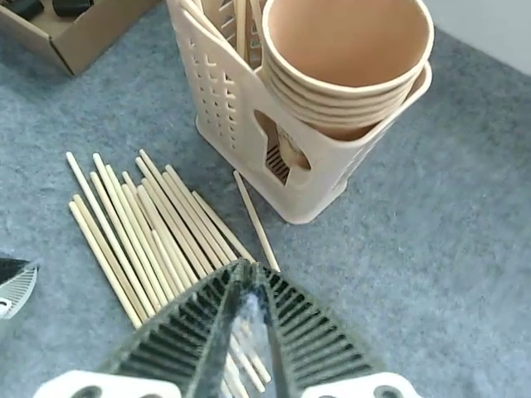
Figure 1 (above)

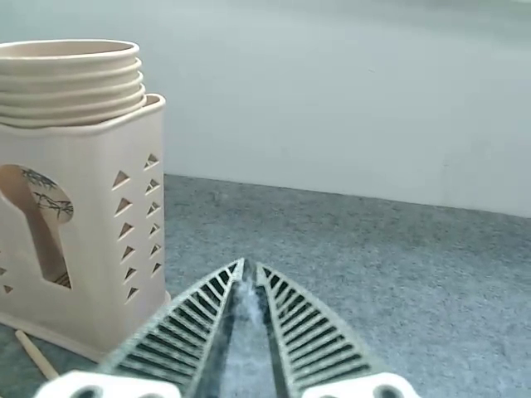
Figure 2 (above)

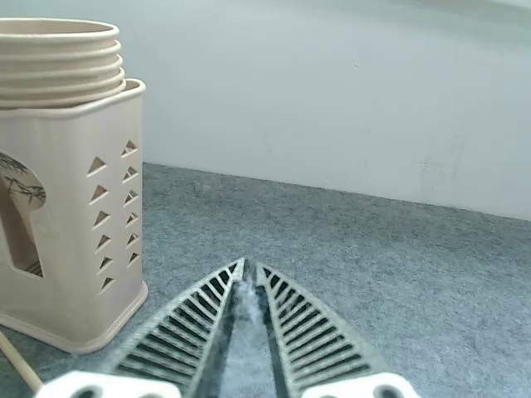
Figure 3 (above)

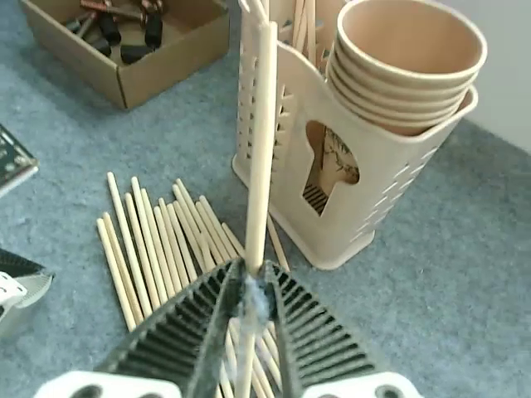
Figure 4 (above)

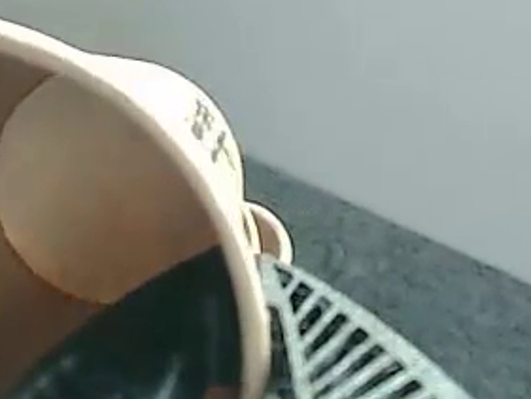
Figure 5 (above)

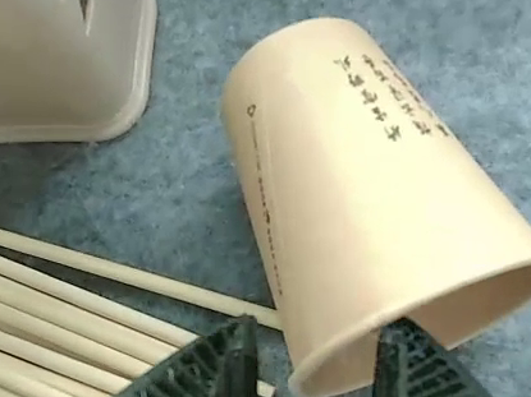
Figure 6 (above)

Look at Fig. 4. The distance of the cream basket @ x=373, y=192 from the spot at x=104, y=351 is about 21 centimeters.
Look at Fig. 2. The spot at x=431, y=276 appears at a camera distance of 35 centimeters.
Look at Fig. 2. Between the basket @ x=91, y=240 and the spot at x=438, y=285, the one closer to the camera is the basket @ x=91, y=240.
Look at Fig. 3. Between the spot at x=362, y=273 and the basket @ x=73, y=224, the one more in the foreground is the basket @ x=73, y=224.
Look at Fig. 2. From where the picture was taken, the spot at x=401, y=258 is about 37 centimeters away.
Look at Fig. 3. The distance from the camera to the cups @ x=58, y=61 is 16 centimeters.
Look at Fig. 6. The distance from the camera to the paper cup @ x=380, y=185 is 13 centimeters.
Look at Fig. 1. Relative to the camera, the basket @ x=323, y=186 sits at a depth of 24 centimeters.
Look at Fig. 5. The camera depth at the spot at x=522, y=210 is 45 centimeters.
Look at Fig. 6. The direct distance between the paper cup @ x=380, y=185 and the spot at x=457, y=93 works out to 9 centimeters.
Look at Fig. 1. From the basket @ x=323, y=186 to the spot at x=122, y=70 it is 24 centimeters.
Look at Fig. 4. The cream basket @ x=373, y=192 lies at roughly 22 centimeters from the camera.
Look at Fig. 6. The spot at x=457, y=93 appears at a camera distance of 20 centimeters.
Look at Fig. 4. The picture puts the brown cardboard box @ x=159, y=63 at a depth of 37 centimeters.
